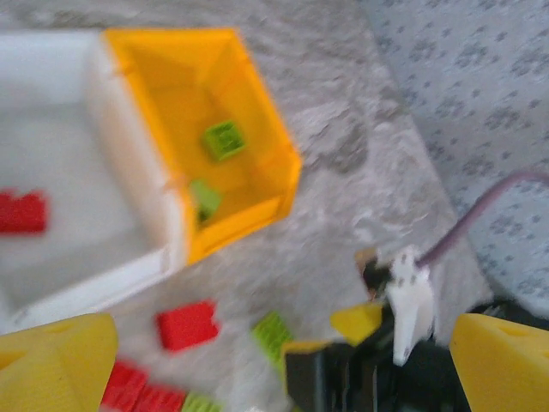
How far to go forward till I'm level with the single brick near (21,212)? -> 12.7 cm
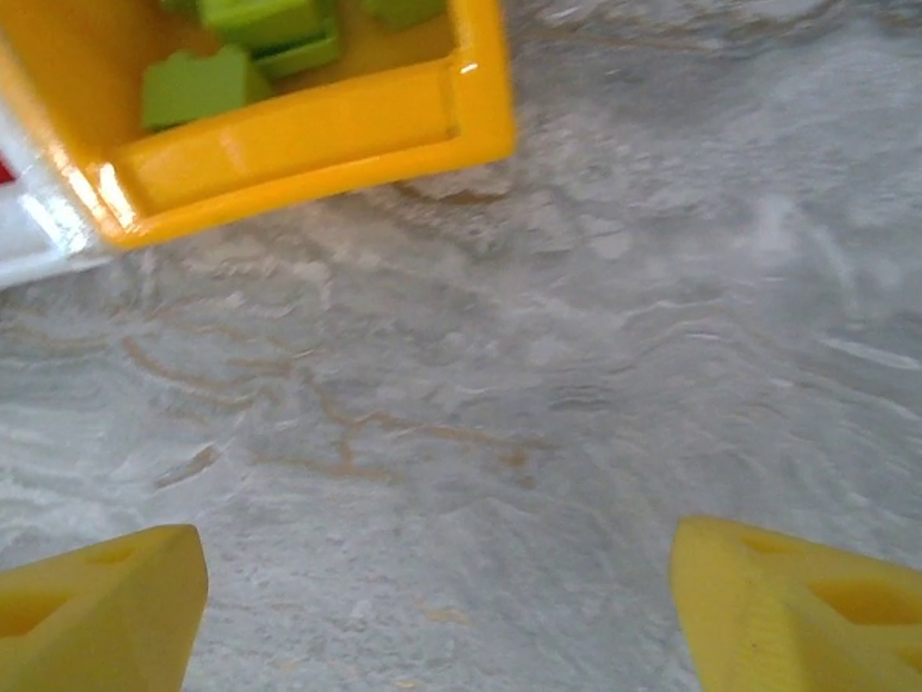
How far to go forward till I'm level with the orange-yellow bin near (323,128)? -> 9.0 cm
